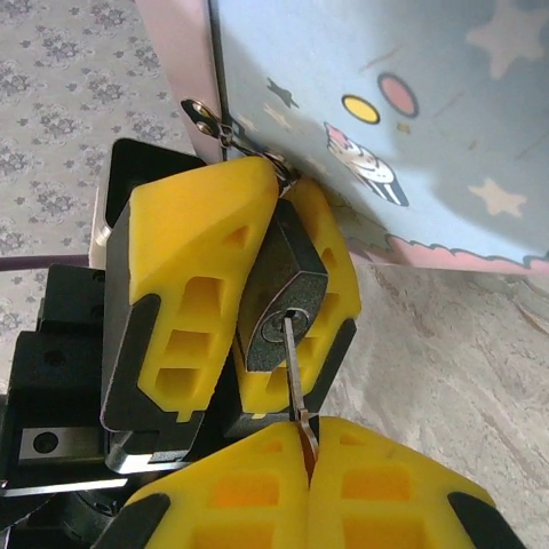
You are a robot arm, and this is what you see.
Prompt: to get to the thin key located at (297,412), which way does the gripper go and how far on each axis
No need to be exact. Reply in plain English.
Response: Head 2mm left, 6mm up and 3mm forward.

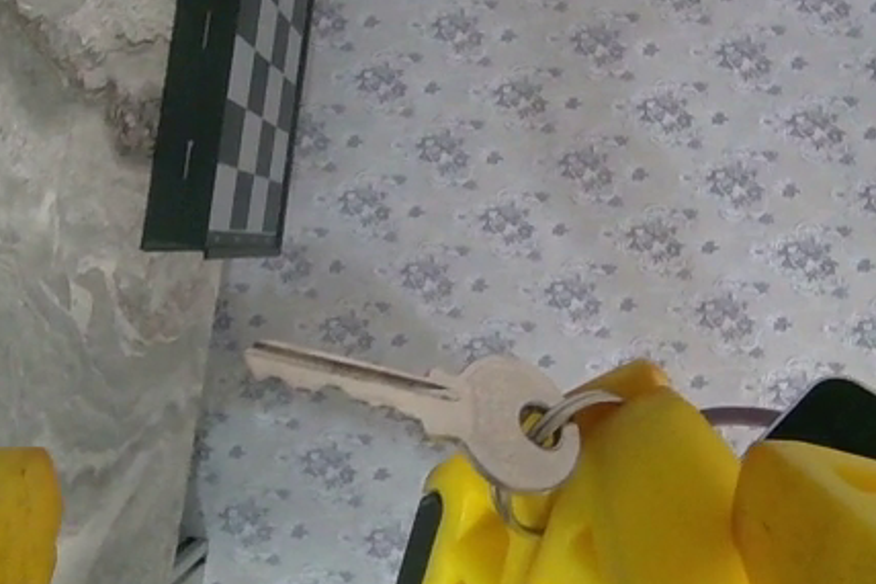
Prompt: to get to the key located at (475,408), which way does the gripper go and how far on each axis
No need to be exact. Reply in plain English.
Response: Head 10mm right, 7mm up and 5mm forward.

